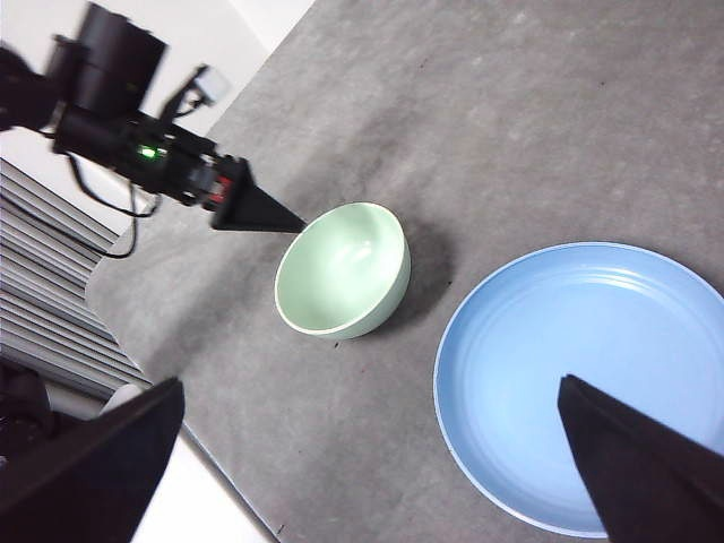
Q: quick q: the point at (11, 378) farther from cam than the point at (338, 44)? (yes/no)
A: no
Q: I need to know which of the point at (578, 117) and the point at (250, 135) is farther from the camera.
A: the point at (250, 135)
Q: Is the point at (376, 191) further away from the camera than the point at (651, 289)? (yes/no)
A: yes
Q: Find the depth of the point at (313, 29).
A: around 83.5 cm
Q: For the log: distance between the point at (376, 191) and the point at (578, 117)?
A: around 21.5 cm
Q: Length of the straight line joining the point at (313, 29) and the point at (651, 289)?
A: around 68.8 cm
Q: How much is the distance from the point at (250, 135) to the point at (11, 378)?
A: around 44.4 cm
